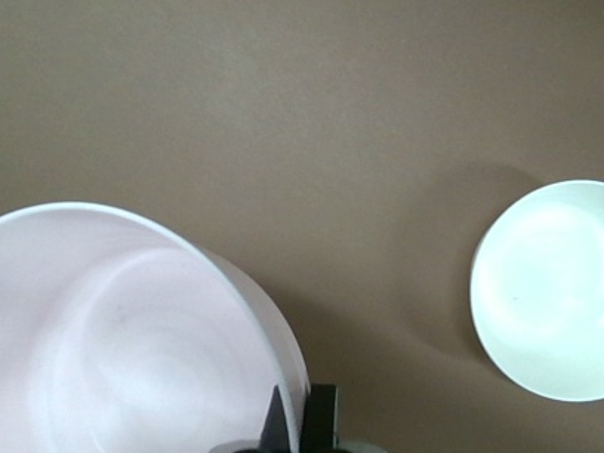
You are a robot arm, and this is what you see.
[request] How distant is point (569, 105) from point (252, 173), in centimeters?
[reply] 19.7
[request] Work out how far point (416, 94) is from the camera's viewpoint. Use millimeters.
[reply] 338
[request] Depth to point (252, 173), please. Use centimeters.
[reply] 34.2
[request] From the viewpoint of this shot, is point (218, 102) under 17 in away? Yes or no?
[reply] yes
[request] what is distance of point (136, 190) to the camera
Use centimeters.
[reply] 34.4
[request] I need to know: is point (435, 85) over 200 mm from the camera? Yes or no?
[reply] yes
